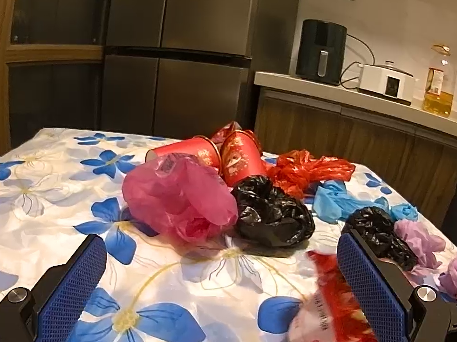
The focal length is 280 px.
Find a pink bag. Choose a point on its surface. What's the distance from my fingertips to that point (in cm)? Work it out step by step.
Where the fingertips would meet: at (220, 231), depth: about 13.1 cm
Pink bag: at (173, 194), depth: about 25.0 cm
Forward = object depth - fingertip depth = 25.0 - 13.1 = 11.9 cm
Right of the fingertips: about -4.2 cm
Down from the fingertips: about -0.2 cm
Distance = sqrt(forward^2 + right^2 + down^2) = sqrt(11.9^2 + (-4.2)^2 + (-0.2)^2) = 12.6 cm
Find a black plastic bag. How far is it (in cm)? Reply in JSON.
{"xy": [373, 223], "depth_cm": 23.7}
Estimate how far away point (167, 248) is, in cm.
25.0
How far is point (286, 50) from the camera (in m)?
1.347
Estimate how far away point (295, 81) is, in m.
0.971
